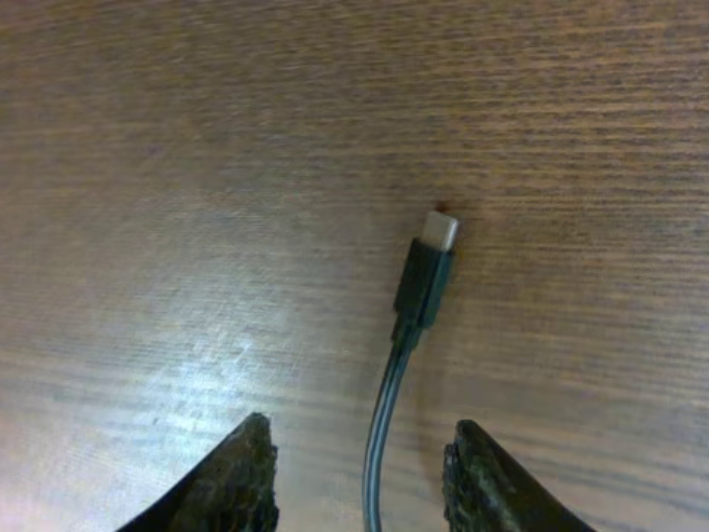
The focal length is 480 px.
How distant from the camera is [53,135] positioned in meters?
0.150

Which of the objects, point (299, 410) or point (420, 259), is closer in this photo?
point (420, 259)

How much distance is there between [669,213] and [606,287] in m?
0.019

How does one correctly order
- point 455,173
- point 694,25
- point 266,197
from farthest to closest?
point 266,197 > point 455,173 > point 694,25

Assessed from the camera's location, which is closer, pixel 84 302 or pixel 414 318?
pixel 414 318

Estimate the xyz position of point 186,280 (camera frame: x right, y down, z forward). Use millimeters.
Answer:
(-51, 4, 146)

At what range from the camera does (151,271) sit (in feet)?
0.495

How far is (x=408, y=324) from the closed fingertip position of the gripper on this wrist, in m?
0.029

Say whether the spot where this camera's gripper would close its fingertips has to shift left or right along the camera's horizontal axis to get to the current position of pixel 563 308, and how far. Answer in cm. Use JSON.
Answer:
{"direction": "right", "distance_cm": 4.4}

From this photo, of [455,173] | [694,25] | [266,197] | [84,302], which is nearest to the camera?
[694,25]

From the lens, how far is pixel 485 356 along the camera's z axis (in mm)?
115

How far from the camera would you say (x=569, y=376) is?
0.354 ft

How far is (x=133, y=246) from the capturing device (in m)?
0.151

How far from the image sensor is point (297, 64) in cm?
11.2

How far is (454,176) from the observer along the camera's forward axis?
10.5 cm

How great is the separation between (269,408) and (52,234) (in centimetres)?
9.6

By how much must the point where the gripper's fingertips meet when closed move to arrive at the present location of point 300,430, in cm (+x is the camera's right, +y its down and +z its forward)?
(-1.8, 1.5, 5.1)

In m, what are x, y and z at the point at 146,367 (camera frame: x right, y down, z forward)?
(-0.071, 0.035, 0.166)

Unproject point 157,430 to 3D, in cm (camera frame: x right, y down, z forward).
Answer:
(-7.1, 6.0, 17.4)

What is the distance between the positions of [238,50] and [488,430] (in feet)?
0.370

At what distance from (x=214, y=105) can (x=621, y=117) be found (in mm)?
94

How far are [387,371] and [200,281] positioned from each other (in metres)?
0.064

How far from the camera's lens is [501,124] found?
0.322 feet

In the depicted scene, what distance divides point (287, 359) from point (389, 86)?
0.262 ft

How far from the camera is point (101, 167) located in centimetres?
14.7

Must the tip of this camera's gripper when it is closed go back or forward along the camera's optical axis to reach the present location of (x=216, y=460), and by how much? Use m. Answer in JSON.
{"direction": "back", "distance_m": 0.022}

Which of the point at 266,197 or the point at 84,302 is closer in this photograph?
the point at 266,197
